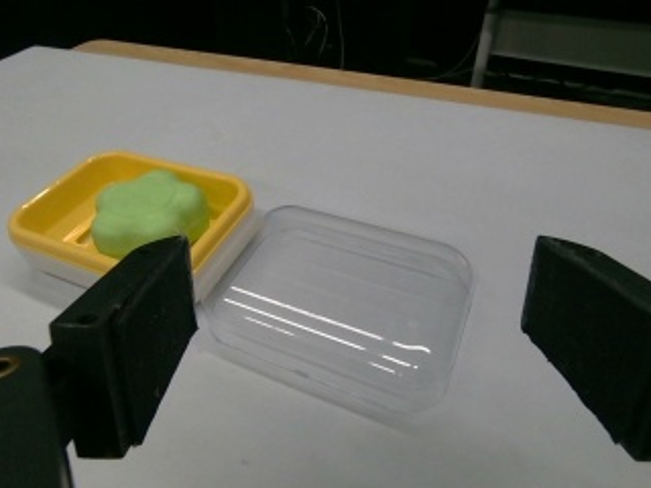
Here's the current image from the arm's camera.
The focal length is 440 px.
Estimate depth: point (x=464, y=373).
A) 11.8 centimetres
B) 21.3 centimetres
B) 21.3 centimetres
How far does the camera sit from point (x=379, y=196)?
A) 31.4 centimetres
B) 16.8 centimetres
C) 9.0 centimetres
A) 31.4 centimetres
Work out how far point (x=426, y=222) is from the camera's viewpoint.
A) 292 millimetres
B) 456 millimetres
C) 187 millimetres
A) 292 millimetres
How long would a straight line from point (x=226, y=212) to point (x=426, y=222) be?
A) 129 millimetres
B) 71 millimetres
A) 129 millimetres
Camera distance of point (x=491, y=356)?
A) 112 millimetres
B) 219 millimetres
B) 219 millimetres
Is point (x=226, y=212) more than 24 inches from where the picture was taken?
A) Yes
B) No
B) No
